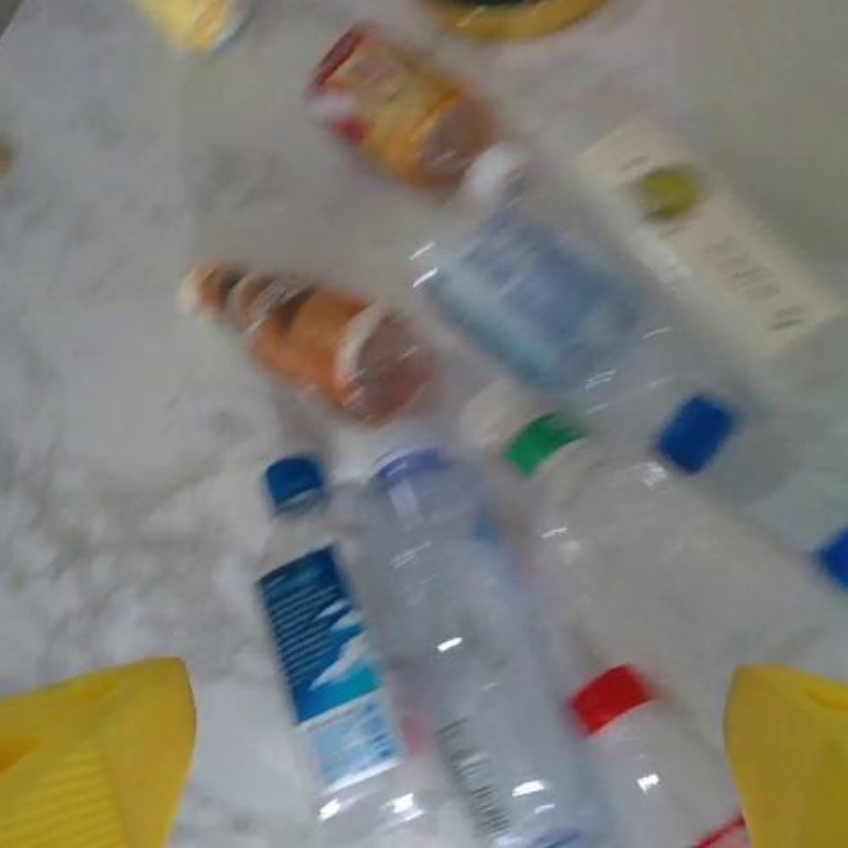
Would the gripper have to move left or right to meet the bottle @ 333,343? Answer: left
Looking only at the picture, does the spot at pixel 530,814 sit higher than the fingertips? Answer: No.
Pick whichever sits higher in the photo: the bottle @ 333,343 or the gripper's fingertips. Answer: The bottle @ 333,343.
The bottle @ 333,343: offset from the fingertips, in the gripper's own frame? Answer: 5.7 centimetres left, 2.1 centimetres down, 22.4 centimetres forward.
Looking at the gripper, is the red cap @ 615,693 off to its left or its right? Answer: right
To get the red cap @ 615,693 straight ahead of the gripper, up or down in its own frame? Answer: Down.
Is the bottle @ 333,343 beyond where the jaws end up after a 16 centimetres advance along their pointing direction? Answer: Yes.
